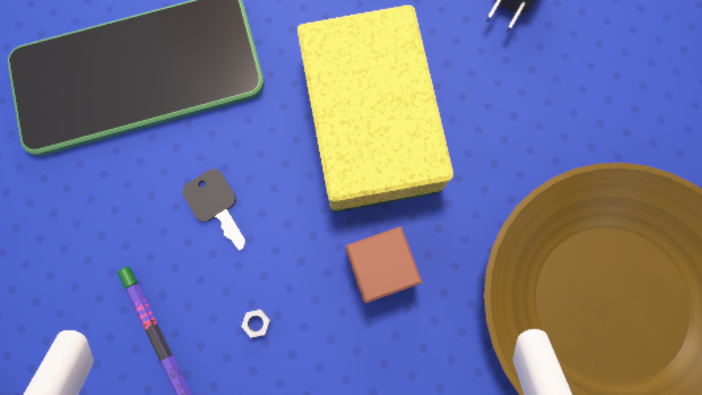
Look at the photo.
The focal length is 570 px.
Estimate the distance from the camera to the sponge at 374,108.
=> 28.6 cm
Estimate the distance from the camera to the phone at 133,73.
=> 31.9 cm
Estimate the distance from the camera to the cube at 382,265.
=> 27.8 cm
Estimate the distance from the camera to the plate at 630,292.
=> 30.2 cm
